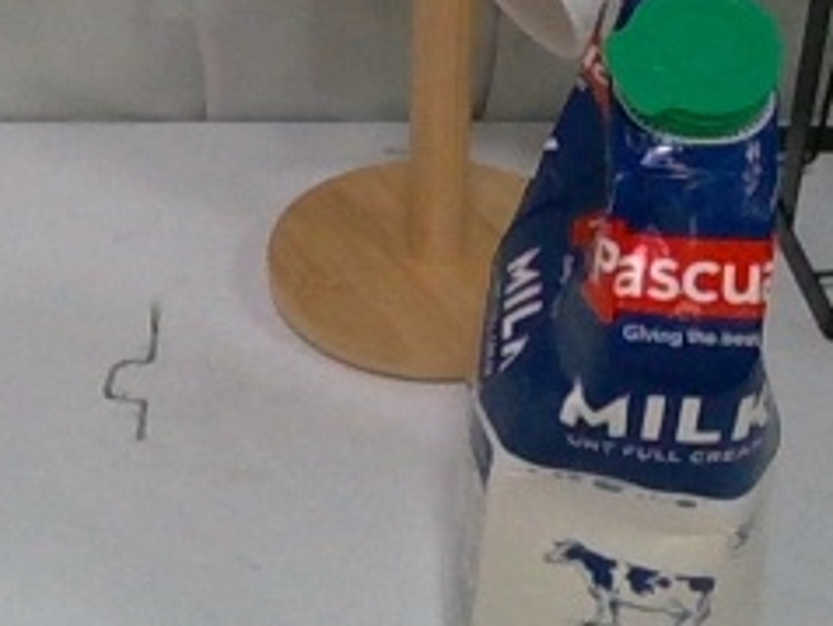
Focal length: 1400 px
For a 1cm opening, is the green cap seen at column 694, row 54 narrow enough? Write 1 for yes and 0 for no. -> 0
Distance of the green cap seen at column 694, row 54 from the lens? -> 26cm
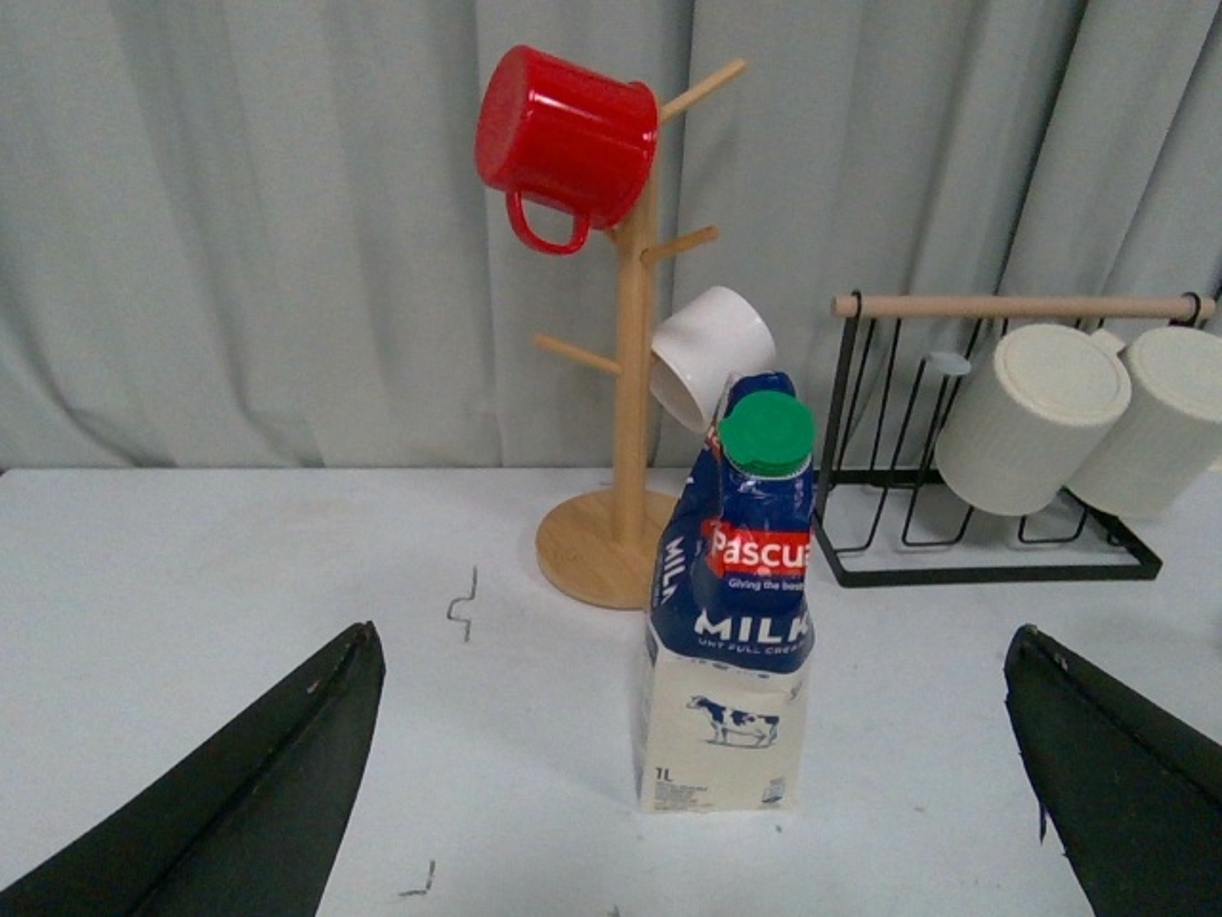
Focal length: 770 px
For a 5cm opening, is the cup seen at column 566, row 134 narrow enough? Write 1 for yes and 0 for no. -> 0
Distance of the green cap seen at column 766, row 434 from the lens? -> 26cm
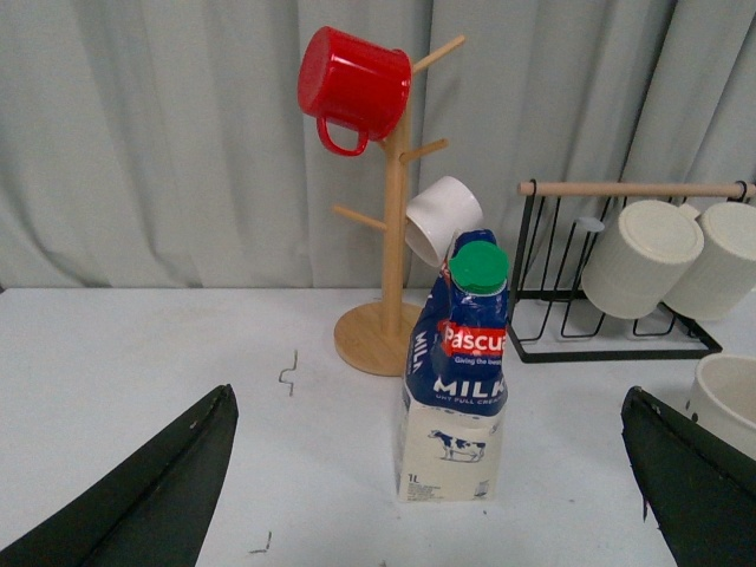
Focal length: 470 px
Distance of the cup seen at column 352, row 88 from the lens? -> 35cm
